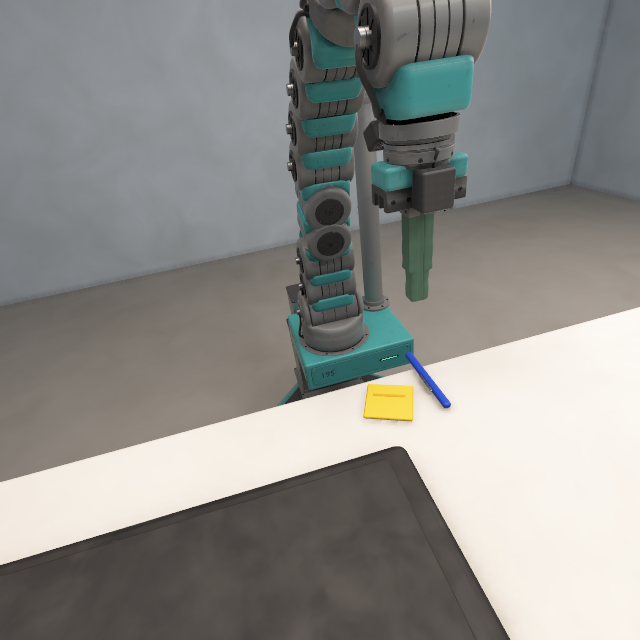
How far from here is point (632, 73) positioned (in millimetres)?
2595

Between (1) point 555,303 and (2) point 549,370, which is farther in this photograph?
(1) point 555,303

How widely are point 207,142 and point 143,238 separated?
0.797 m

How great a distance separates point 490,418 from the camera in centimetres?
40.7

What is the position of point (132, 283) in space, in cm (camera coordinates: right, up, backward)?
(-133.2, 25.9, -269.4)

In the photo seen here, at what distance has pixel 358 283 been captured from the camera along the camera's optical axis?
2249 millimetres

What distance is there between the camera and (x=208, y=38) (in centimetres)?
220.2

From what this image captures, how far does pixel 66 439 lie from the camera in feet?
4.844

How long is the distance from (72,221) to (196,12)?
1.478 m

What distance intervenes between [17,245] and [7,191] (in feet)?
1.140

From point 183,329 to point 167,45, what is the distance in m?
1.634

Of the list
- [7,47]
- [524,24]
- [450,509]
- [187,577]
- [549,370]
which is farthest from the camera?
[524,24]

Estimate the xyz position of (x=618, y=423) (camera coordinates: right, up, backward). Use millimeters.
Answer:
(300, -104, -382)

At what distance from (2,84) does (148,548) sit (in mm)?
2817

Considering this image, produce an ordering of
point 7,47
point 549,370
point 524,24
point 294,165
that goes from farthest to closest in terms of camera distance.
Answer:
point 524,24 → point 7,47 → point 294,165 → point 549,370

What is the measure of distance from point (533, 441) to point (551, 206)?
3117 mm

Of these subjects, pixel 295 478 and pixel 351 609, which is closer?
pixel 351 609

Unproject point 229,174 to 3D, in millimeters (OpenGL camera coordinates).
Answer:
(-619, 995, -2591)

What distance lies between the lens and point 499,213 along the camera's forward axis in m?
2.911

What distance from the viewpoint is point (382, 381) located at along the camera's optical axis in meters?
0.477

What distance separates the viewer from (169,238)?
8.875 ft

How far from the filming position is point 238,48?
88.93 inches

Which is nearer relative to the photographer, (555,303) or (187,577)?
(187,577)
